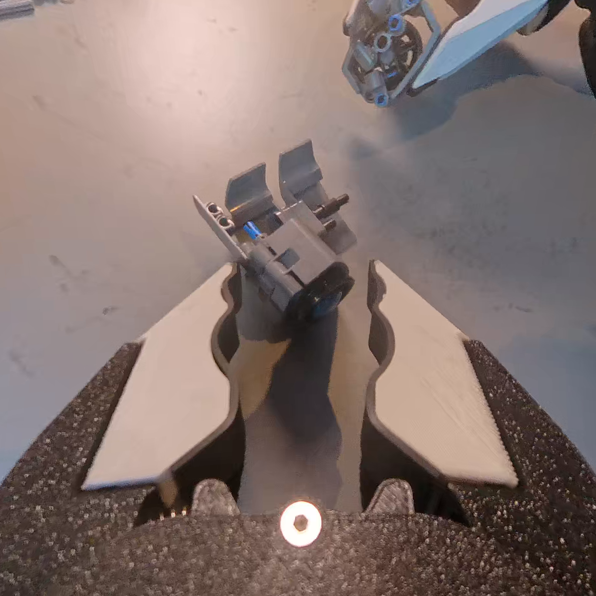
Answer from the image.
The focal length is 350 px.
How far from point (x=140, y=363) is the larger assembly @ (x=282, y=245)?
(A) 10.6 centimetres
(B) 6.5 centimetres
(C) 17.1 centimetres
(D) 4.0 centimetres
Answer: (B)
Could you estimate how far the larger assembly @ (x=282, y=245) is from the camera?
(A) 8.1 centimetres
(B) 13.1 centimetres
(C) 20.9 centimetres
(D) 5.1 centimetres
Answer: (B)
How far is point (x=284, y=128) from where the picture was taken?
(A) 20.3 centimetres
(B) 10.0 centimetres
(C) 4.9 centimetres
(D) 2.4 centimetres
Answer: (A)
Can you estimate how far point (x=317, y=90) is from point (x=395, y=48)?
(A) 1.3 centimetres
(B) 2.9 centimetres
(C) 6.4 centimetres
Answer: (C)
in the picture how much farther away point (x=429, y=77) is than point (x=140, y=363)
(A) 15.2 centimetres
(B) 7.7 centimetres
(C) 3.9 centimetres
Answer: (B)
